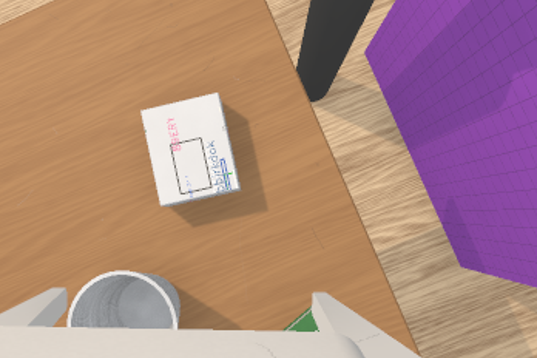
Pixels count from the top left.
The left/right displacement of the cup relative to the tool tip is 7.8 centimetres to the left.
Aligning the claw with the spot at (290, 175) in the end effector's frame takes 7.1 centimetres to the right and 0.9 centimetres up.
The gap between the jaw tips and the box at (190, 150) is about 28.1 centimetres.
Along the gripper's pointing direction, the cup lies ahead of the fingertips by 29.3 centimetres.
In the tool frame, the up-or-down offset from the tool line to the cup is 10.6 centimetres down.
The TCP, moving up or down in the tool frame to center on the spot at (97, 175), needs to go 0.8 centimetres up.
